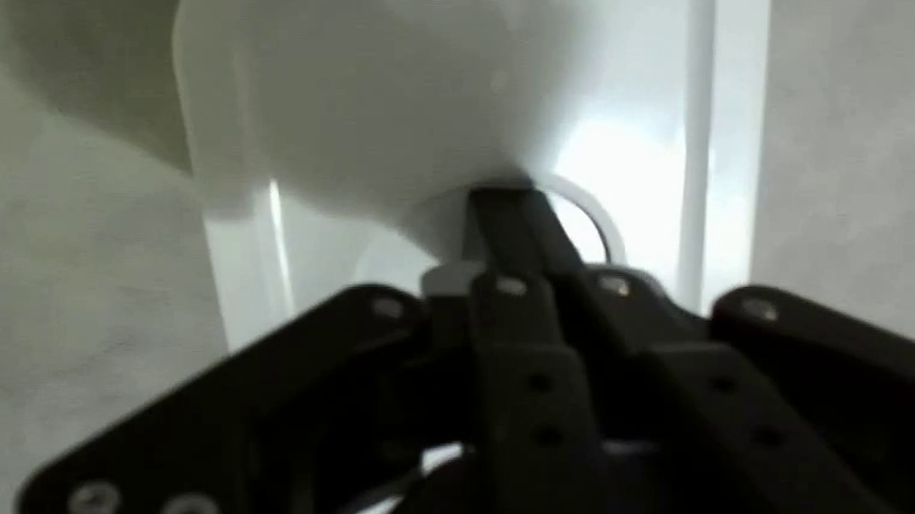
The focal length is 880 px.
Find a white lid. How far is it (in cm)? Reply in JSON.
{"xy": [417, 37], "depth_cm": 15.8}
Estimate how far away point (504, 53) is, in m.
0.160
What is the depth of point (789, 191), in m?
0.369
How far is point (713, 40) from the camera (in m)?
0.158
